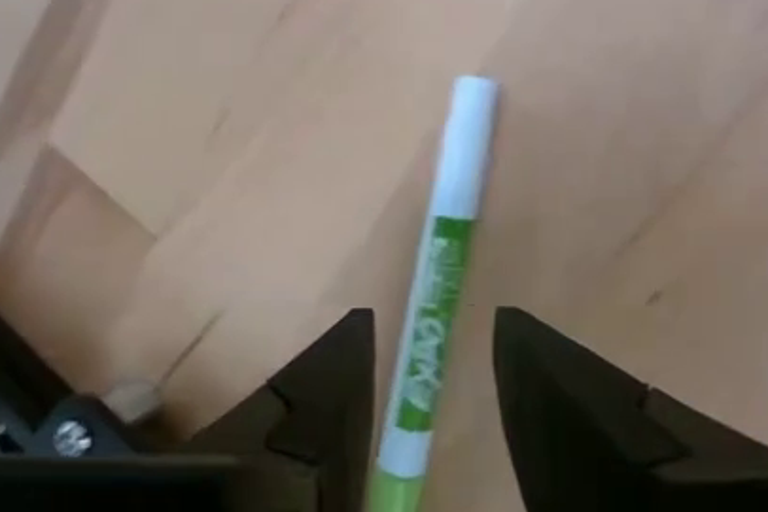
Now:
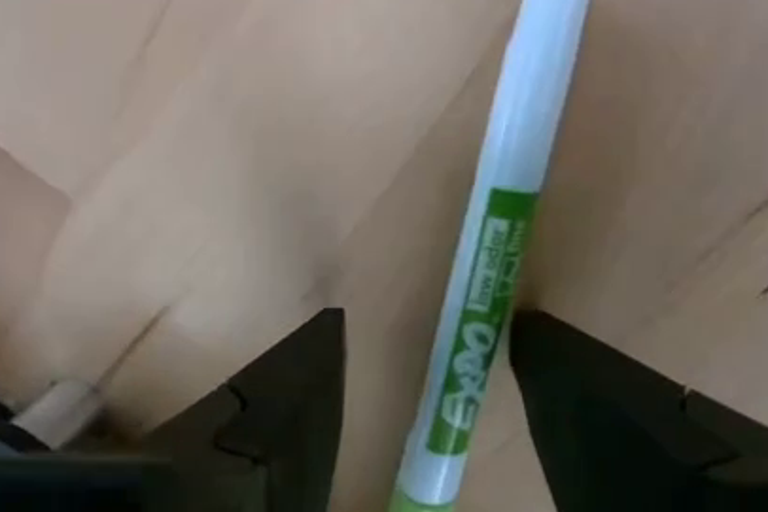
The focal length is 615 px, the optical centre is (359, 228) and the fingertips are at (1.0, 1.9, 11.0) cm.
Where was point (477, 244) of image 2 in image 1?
[427, 258]
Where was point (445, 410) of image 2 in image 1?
[408, 392]
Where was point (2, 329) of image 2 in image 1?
[95, 341]
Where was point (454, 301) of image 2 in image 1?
[414, 302]
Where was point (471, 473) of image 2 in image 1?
[440, 453]
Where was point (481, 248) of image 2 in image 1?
[430, 260]
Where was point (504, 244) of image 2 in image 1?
[445, 257]
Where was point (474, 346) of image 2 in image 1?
[427, 337]
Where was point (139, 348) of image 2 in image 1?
[189, 356]
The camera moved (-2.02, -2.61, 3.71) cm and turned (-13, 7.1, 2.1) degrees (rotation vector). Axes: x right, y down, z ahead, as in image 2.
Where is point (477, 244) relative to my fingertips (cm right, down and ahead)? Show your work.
Match in image 1: (427, 258)
Lens distortion: small
Corrected for the turn = (427, 258) rotated by (13, -7.1, -2.1) degrees = (349, 116)
Shift in x = 349 − 477 = -128 px
Pixels from centre = 349 − 359 = -10 px
Depth = (focal length × move right − pixels from centre × move ahead) / shift = (615 × (-2.02) − (-10) × 3.71) / (-128) = (-1242.3 − (-37.1)) / (-128) = -1205.2 / (-128) = 9.4 cm
Right of the camera = (x − centre x) × depth / focal length = (477 − 359) × 9.4 / 615 = 1.8 cm
Down from the camera = (y − centre y) × depth / focal length = (244 − 228) × 9.4 / 615 = 0.2 cm
From the fingertips = (right, down, depth) − fingertips = (1.8, 0.2, 9.4) − (1.0, 1.9, 11.0) = (0.8, -1.7, -1.6) cm
If I closed now, would that point be between the fingertips? no
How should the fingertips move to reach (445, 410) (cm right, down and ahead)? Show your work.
Match in image 1: (408, 392)
Lens distortion: small
Corrected for the turn = (408, 392) rotated by (13, -7.1, -2.1) degrees = (334, 248)
Shift in y = 248 − 410 = -162 px
Pixels from centre = 248 − 228 = 20 px
Depth = (focal length × move down − pixels from centre × move ahead) / shift = (615 × (-2.61) − 20 × 3.71) / (-162) = (-1605.15 − 74.2) / (-162) = -1679.35 / (-162) = 10.4 cm
Right of the camera = (x − centre x) × depth / focal length = (445 − 359) × 10.4 / 615 = 1.5 cm
Down from the camera = (y − centre y) × depth / focal length = (410 − 228) × 10.4 / 615 = 3.1 cm
From the fingertips = (right, down, depth) − fingertips = (1.5, 3.1, 10.4) − (1.0, 1.9, 11.0) = (0.5, 1.2, -0.6) cm
If I closed now, would that point be between the fingertips? yes
